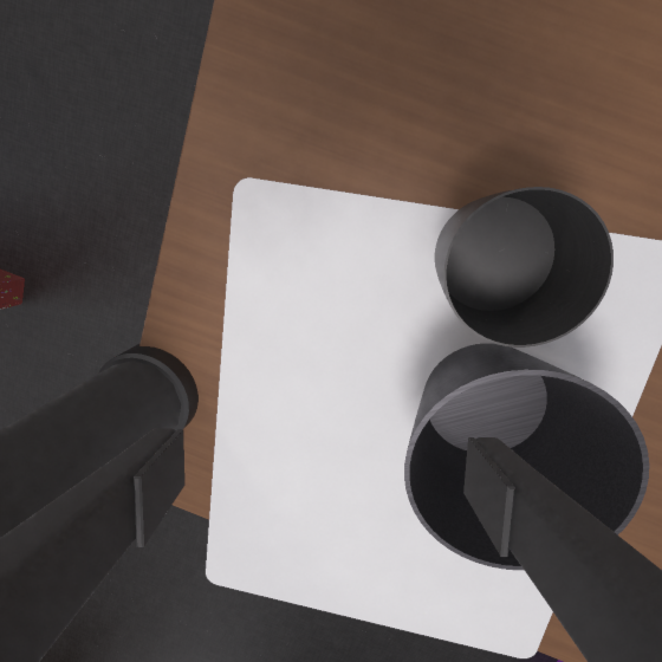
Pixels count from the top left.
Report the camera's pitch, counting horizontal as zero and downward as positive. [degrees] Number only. 72
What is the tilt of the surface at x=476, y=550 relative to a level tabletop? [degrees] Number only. 80
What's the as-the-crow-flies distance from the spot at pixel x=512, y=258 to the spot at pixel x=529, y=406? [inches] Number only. 4.8
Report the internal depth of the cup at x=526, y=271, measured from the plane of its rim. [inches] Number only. 3.0
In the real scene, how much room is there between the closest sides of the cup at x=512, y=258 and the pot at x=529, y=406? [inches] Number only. 0.4
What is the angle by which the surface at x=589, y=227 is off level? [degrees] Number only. 89
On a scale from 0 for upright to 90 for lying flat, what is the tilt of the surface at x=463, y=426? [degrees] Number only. 90
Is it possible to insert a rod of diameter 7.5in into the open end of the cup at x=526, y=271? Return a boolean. false
